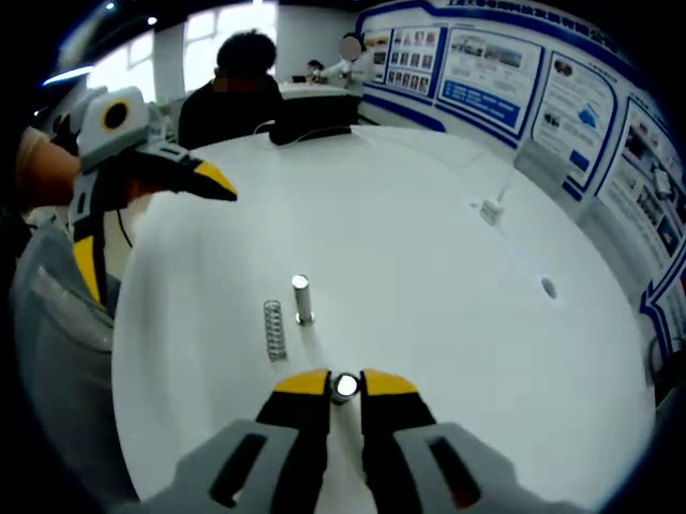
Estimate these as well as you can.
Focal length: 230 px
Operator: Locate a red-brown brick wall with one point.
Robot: no red-brown brick wall in view
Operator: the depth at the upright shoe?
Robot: no upright shoe in this image
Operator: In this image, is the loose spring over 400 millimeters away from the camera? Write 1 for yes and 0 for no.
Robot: 0
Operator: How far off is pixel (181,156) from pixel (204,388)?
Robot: about 201 millimeters
